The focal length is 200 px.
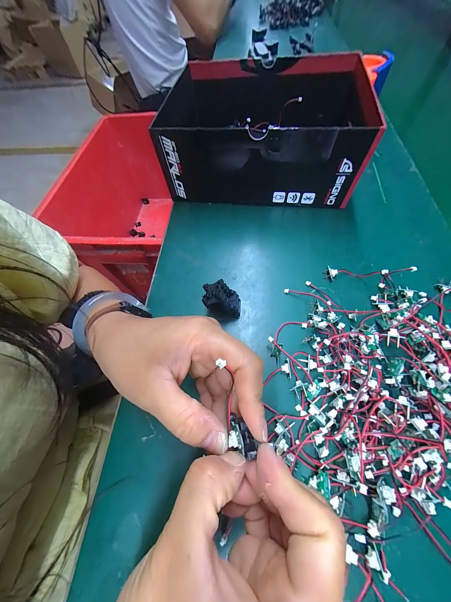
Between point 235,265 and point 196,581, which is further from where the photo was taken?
point 235,265

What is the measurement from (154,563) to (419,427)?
0.18 m

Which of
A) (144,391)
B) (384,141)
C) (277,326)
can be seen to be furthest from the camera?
(384,141)

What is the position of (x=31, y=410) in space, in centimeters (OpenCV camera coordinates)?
(-14.5, 8.2, 15.3)

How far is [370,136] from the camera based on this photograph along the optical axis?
0.656ft

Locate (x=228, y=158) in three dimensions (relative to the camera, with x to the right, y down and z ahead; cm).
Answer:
(0.3, -16.5, 23.8)

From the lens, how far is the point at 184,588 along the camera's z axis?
0.07 metres

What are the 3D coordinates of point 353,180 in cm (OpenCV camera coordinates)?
(15.2, -14.2, 24.2)

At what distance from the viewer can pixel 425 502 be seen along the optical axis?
13.3 cm

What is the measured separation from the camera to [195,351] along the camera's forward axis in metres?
0.12

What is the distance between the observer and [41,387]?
0.16 meters

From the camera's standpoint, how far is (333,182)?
24.5 cm

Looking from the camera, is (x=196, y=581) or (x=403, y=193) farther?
(x=403, y=193)

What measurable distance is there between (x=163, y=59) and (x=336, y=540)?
3.716 ft

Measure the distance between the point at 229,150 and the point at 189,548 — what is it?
0.31 m

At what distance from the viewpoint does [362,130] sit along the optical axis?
0.20 metres

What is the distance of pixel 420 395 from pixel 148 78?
1.13m

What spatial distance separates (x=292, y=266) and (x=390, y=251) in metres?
0.12

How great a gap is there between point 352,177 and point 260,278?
16.0cm

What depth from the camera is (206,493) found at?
9.1 centimetres

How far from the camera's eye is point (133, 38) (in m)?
0.63

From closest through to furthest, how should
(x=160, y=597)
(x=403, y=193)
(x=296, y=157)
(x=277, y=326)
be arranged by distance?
(x=160, y=597) → (x=277, y=326) → (x=296, y=157) → (x=403, y=193)

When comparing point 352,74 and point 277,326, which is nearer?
point 277,326
